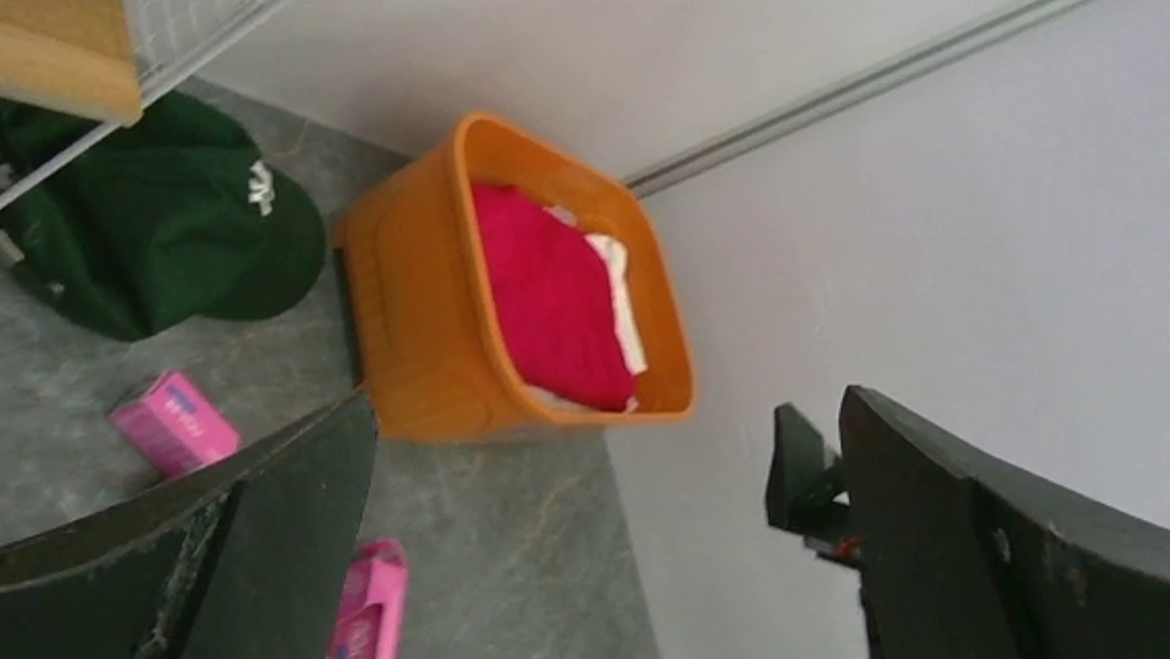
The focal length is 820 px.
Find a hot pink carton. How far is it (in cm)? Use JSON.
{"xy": [172, 425], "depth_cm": 50.0}
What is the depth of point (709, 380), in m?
1.041
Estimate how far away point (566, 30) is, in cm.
74.2
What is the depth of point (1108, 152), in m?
0.858
